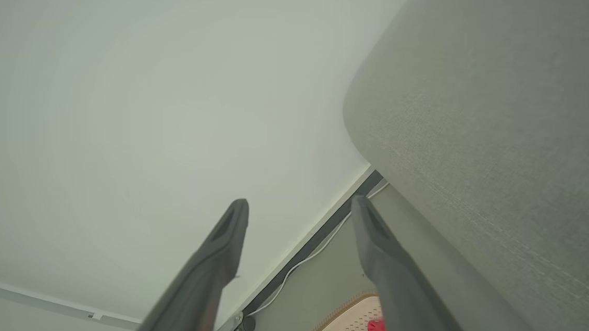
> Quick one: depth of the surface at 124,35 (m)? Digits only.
0.509
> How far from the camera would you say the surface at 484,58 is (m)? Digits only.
0.229
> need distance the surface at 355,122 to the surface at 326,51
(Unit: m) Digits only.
0.257
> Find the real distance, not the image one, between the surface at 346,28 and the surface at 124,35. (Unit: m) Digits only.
0.457
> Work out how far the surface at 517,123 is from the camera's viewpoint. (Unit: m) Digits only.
0.182
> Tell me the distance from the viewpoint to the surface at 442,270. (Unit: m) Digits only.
0.510
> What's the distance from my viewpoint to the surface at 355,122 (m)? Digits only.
0.428
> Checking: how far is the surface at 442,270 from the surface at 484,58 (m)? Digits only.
0.444
